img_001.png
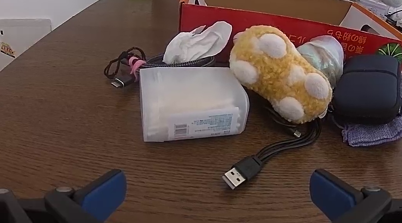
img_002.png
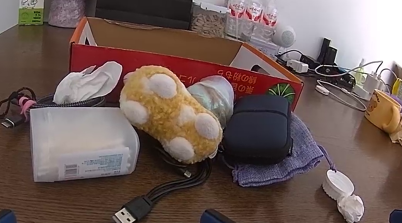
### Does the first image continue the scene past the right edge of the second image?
No

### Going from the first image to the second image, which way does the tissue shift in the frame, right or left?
Left

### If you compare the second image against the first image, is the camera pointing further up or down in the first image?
Down

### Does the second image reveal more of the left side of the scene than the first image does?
No

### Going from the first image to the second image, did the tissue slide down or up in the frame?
Down

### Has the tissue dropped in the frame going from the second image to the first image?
No

